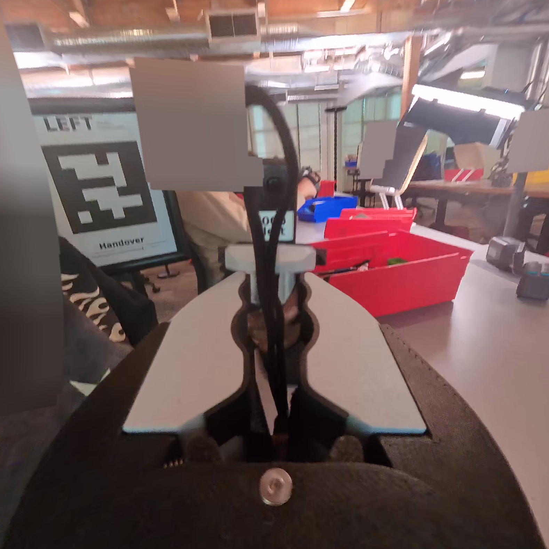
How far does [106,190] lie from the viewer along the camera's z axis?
0.541m

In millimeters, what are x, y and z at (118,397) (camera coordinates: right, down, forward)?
(-39, 31, 68)

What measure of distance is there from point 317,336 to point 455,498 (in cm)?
4.9

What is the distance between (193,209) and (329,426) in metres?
1.024

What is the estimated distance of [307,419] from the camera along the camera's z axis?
0.242ft

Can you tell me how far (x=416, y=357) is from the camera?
8.1 centimetres

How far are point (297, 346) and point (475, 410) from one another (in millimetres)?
216

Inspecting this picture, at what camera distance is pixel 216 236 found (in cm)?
107.0

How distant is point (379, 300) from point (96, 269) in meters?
0.439

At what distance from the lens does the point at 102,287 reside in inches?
14.39

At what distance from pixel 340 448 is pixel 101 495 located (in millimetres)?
47

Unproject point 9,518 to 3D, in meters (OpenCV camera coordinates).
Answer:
(-0.178, 0.164, 0.178)

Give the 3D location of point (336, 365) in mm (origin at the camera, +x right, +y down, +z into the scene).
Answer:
(18, 26, 77)

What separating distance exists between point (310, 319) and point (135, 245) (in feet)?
1.879

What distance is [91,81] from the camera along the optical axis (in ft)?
16.017

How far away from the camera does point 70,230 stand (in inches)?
20.92

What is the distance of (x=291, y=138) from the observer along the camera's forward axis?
0.392 feet

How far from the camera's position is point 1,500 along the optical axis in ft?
0.591
